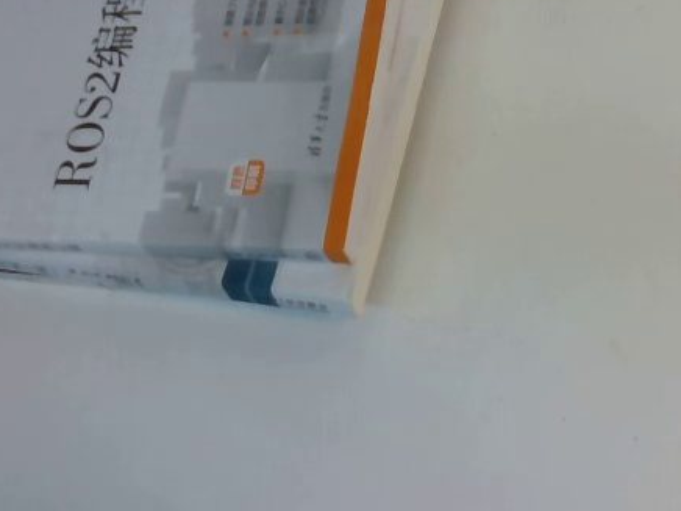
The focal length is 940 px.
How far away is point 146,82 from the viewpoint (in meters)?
0.383

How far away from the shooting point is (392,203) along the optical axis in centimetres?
37.7

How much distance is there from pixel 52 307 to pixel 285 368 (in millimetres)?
109

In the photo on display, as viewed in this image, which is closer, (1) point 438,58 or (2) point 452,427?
(2) point 452,427

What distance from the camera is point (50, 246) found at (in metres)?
0.374

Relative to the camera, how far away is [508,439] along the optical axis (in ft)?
1.069

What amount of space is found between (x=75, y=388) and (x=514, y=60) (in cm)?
22.1

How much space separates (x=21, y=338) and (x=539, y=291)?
21.3 centimetres

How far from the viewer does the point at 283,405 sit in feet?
1.164

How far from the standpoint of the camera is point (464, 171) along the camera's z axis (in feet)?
1.226

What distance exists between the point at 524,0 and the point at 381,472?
0.205 meters

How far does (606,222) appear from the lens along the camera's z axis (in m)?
0.347

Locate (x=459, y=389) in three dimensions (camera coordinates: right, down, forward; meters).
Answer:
(0.043, 0.048, 0.338)

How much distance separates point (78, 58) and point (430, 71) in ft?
0.477

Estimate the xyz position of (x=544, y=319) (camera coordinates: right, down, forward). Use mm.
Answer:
(74, 23, 340)

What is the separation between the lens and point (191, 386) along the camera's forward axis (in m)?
0.369

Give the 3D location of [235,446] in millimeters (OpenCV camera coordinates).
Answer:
(-39, 71, 354)

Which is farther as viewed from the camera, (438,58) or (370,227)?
(438,58)

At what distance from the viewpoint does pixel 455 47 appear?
0.398 m

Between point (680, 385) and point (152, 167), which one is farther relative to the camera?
point (152, 167)

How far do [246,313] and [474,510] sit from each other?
11.8cm
